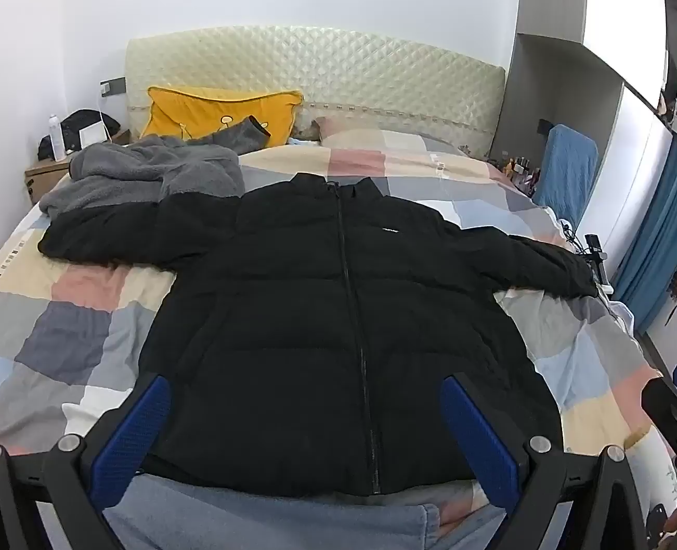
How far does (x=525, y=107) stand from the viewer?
1.278 m

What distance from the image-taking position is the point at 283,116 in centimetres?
109.0

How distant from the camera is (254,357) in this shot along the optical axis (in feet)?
1.137

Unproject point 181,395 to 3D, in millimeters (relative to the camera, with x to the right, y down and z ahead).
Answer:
(-165, 129, 293)

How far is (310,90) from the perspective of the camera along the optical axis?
1.174 meters

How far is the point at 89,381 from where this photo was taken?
1.080 feet

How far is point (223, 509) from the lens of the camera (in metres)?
0.232

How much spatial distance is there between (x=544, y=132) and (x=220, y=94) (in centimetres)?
163.6

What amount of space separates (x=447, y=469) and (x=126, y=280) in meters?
0.577

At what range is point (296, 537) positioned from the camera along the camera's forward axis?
9.11 inches

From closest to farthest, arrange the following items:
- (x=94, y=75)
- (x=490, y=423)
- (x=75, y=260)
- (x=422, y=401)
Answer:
(x=490, y=423) < (x=422, y=401) < (x=75, y=260) < (x=94, y=75)

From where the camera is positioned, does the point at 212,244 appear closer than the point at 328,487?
No

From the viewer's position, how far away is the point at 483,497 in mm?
289

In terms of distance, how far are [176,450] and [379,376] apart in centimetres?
23.1

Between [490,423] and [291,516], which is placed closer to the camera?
[490,423]

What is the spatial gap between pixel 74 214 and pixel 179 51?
910 mm

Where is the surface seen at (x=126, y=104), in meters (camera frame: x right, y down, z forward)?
(-1.003, -0.853, 1.142)

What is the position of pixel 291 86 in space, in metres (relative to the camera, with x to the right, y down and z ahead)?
(-0.176, -0.785, 1.155)

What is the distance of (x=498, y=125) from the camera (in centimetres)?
133.6

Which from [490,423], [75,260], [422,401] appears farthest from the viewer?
[75,260]

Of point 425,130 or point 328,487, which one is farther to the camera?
point 425,130

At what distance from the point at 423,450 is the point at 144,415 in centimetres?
27.2

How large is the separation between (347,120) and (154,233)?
96.1 cm
